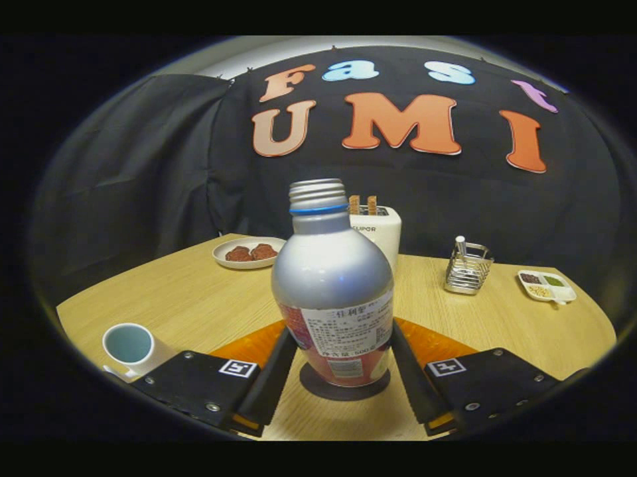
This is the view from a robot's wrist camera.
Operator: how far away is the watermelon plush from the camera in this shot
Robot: I'd need a view that shows the watermelon plush, and this one doesn't.
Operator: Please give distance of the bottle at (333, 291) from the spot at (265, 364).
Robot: 2.1 inches
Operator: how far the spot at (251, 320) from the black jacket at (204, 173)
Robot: I can't find the black jacket in this picture.
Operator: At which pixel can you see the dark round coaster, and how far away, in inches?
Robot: (342, 391), 6.7 inches
